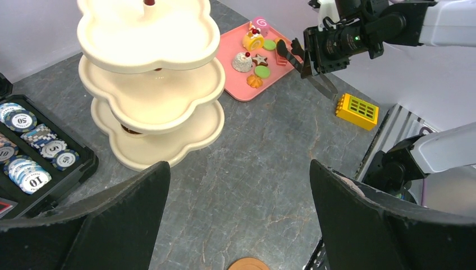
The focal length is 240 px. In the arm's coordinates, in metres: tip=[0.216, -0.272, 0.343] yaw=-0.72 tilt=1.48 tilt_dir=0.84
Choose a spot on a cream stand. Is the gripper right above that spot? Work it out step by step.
Cream stand: at (158, 109)
Going straight down, the gripper lands at: (209, 252)
Gap right in the picture ≈ -0.105 m
Gap up in the picture ≈ 0.193 m
Picture right, in the arm's axes = (cos(yaw), sin(yaw)) = (cos(-0.72), sin(-0.72)) = (0.752, -0.659)
Picture up, in the arm's axes = (-sin(yaw), cos(yaw)) = (0.659, 0.752)
Move = gap right × picture right + gap up × picture up = -0.105 × (0.752, -0.659) + 0.193 × (0.659, 0.752) = (0.048, 0.214) m
New position = tip + move = (0.216, -0.272) + (0.048, 0.214) = (0.264, -0.058) m
Distance to move = √(0.048² + 0.214²) = 0.219 m
Lined up (within 0.02 m)? 0.219 ≥ 0.02, so no
